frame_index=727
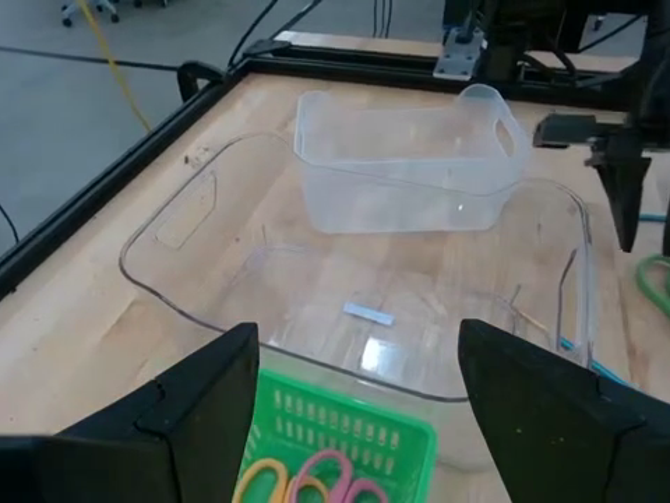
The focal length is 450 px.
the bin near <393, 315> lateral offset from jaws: right by 0.052 metres
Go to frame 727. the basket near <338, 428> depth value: 0.253 metres
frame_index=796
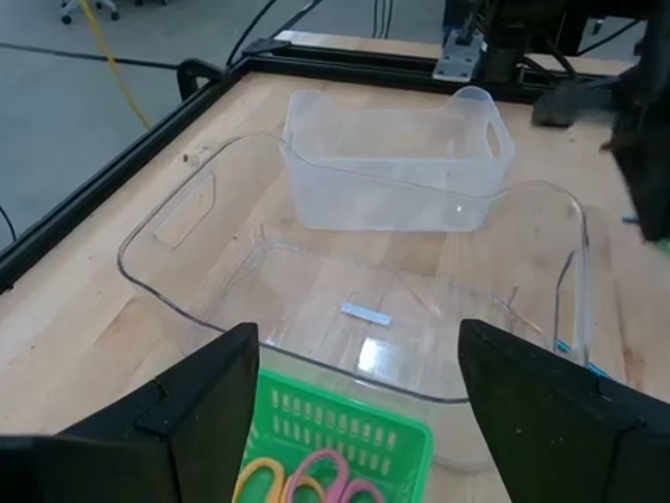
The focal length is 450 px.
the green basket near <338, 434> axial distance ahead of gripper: 0.108 metres
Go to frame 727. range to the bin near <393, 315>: 0.353 metres
